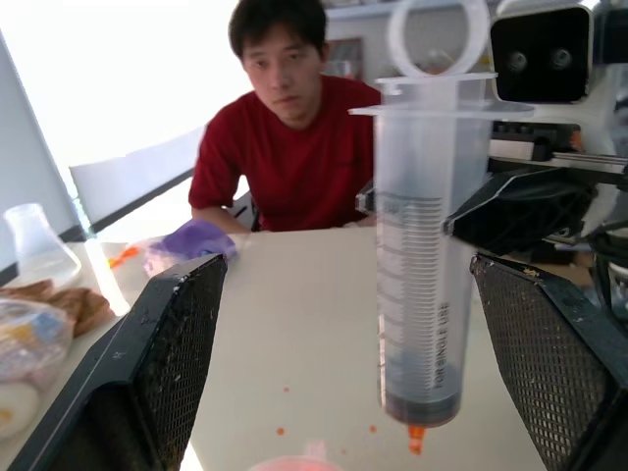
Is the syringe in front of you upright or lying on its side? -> Upright, with its tip down
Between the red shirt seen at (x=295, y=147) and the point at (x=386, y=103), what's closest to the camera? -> The point at (x=386, y=103), it seems.
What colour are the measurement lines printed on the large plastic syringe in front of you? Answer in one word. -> Black
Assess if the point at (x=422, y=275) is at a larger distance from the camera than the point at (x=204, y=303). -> Yes.
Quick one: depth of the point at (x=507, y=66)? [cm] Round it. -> 17 cm, roughly.
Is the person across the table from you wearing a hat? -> No, the person isn't wearing a hat.
